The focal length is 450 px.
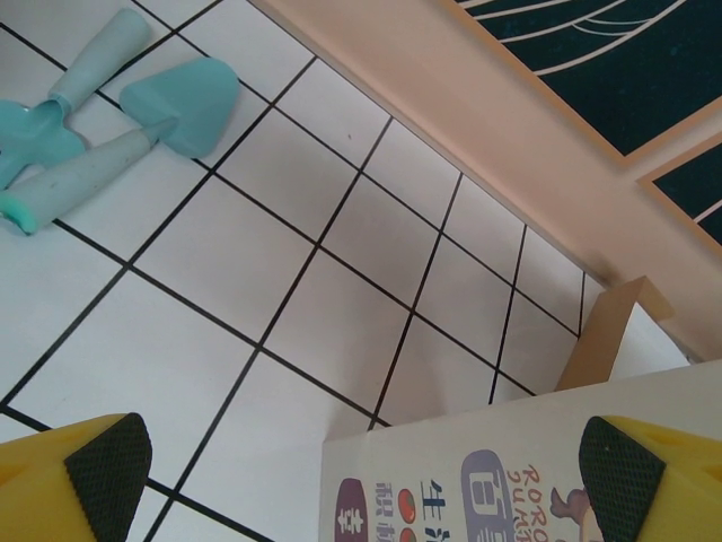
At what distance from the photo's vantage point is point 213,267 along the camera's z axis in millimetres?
314

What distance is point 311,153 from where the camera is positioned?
15.85 inches

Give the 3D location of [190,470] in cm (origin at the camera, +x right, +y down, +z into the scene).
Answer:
(-9.8, 11.4, 25.6)

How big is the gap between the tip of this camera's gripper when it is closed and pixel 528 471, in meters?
0.10

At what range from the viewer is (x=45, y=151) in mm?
280

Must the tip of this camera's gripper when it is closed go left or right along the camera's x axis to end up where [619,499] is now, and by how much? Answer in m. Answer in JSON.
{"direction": "right", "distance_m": 0.047}

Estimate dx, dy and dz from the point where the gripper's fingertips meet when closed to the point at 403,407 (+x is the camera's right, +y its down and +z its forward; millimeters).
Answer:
(33, 69, 250)

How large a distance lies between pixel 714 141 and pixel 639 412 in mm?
414

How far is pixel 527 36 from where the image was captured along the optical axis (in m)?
0.41

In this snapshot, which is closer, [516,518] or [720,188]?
[516,518]

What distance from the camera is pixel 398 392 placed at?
347 millimetres

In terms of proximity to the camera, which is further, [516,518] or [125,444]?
[516,518]

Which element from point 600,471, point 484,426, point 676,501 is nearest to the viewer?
point 676,501

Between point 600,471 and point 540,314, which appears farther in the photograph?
point 540,314

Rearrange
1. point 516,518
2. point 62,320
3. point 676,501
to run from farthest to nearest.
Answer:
1. point 62,320
2. point 516,518
3. point 676,501

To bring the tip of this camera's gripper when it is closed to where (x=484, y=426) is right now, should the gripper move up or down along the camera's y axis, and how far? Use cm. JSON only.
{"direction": "down", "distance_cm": 2.9}

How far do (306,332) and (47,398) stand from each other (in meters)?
0.16

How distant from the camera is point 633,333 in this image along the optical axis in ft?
1.58

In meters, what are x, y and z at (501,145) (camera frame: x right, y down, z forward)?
(0.161, -0.145, 0.502)

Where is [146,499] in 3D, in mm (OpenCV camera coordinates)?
(-116, 123, 240)

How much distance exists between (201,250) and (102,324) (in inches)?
3.16

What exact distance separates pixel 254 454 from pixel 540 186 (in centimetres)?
43.0

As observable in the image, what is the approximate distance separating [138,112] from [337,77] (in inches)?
8.45

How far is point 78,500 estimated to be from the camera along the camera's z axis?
73mm

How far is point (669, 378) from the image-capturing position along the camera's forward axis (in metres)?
0.14

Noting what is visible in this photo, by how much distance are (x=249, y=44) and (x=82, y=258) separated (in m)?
0.26

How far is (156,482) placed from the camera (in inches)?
9.67
